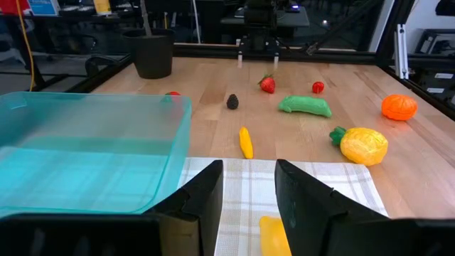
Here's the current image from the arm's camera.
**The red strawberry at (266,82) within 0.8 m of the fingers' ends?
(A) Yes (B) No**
A

